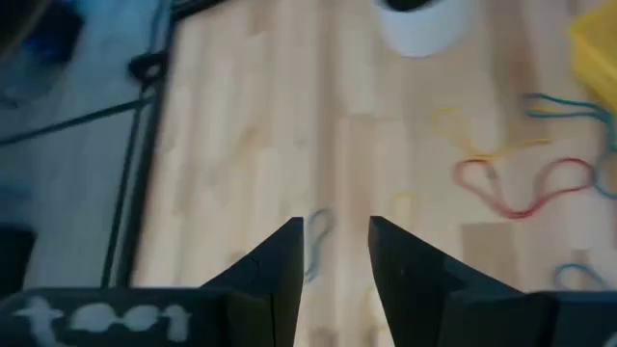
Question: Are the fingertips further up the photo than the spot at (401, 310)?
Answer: Yes.

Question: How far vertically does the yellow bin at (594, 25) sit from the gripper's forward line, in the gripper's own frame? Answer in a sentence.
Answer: The up/down offset of the yellow bin from the tool axis, in the gripper's own frame, is 8.7 cm up.

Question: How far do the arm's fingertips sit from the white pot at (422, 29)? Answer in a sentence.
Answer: The gap from the gripper tips to the white pot is around 31.7 cm.

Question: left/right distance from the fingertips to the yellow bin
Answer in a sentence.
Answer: The left-right offset of the yellow bin with respect to the end effector is 23.7 cm right.

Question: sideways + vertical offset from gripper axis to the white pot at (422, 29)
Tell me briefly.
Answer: You'd move 11.3 cm right and 9.2 cm up.

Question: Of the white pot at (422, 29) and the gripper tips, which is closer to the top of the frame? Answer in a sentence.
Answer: The white pot at (422, 29) is nearer the top of the frame than the gripper tips.

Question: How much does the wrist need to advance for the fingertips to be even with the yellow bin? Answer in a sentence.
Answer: Only counting the approach direction, the yellow bin is forward of the fingertip plane by 20.5 cm.

